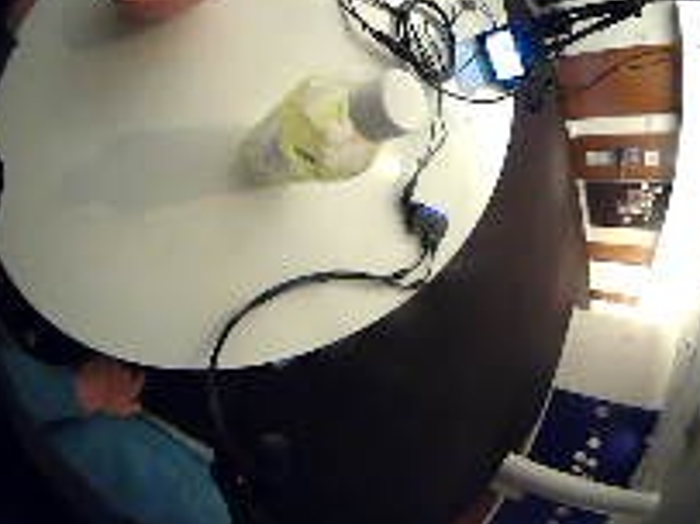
> Need depth of the point at (587,222) from the camera. Give it in millimeters.
4237
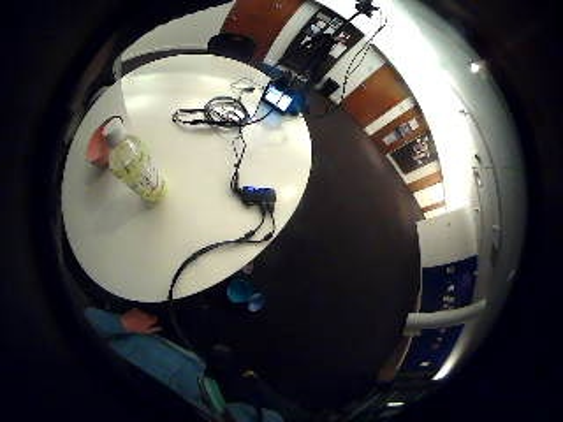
> Need depth of the point at (250,130) from the camera. Give it in millimeters.
440
